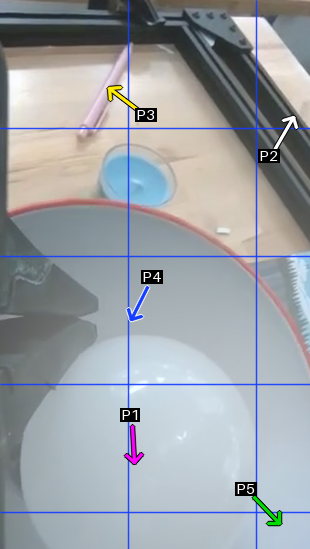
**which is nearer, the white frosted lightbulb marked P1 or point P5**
white frosted lightbulb marked P1

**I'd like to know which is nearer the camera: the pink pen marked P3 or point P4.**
point P4

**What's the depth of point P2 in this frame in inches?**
14.7

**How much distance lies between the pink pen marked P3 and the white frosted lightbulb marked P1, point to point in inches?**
12.4

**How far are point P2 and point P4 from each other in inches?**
13.2

